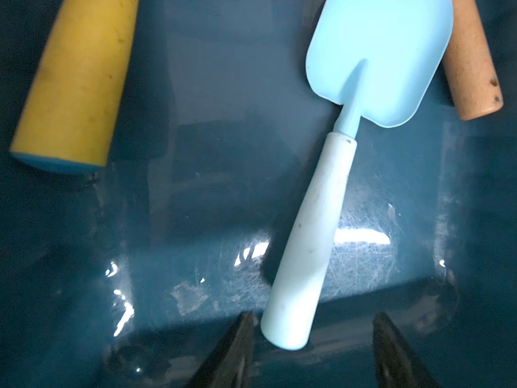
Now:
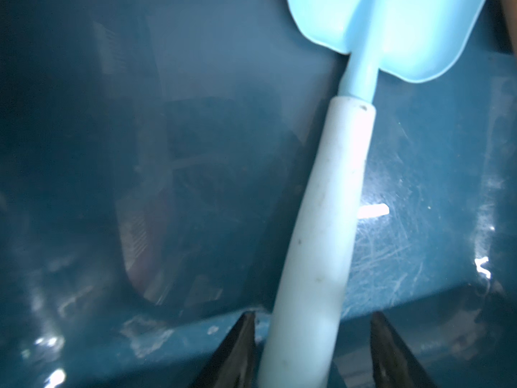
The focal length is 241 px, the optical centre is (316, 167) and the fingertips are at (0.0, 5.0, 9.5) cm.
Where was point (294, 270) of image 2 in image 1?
[294, 244]
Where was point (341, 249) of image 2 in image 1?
[328, 232]
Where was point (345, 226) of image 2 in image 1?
[332, 217]
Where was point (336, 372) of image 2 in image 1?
[326, 335]
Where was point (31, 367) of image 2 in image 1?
[111, 312]
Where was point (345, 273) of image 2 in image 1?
[329, 248]
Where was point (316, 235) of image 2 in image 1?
[311, 221]
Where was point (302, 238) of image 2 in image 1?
[302, 223]
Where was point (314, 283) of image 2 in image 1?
[308, 253]
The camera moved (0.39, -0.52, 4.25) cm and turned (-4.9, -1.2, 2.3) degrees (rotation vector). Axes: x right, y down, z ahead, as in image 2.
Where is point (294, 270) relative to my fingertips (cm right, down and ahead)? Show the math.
Same point in image 1: (294, 244)
Lens distortion: small
Corrected for the turn = (294, 244) rotated by (4.9, 1.2, -2.3) degrees = (302, 222)
Disparity in y = 222 - 270 = -48 px
Pixels from centre = 222 - 167 = 55 px
Depth = (focal length × move down - pixels from centre × move ahead) / disparity = (241 × (-0.52) - 55 × 4.25) / (-48) = (-125.32 - 233.75) / (-48) = -359.07 / (-48) = 7.5 cm
Right of the camera ≈ -0.7 cm
Down from the camera ≈ 3.0 cm
Offset = (right, down, depth) - fingertips = (-0.7, 3.0, 7.5) - (0.0, 5.0, 9.5) = (-0.7, -2.0, -2.0) cm
Between the fingers? no
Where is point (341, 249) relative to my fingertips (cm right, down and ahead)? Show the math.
Same point in image 1: (328, 232)
Lens distortion: small
Corrected for the turn = (328, 232) rotated by (4.9, 1.2, -2.3) degrees = (335, 210)
Disparity in y = 210 - 249 = -39 px
Pixels from centre = 210 - 167 = 43 px
Depth = (focal length × move down - pixels from centre × move ahead) / disparity = (241 × (-0.52) - 43 × 4.25) / (-39) = (-125.32 - 182.75) / (-39) = -308.07 / (-39) = 7.9 cm
Right of the camera ≈ 0.8 cm
Down from the camera ≈ 2.5 cm
Offset = (right, down, depth) - fingertips = (0.8, 2.5, 7.9) - (0.0, 5.0, 9.5) = (0.8, -2.5, -1.6) cm
Between the fingers? no
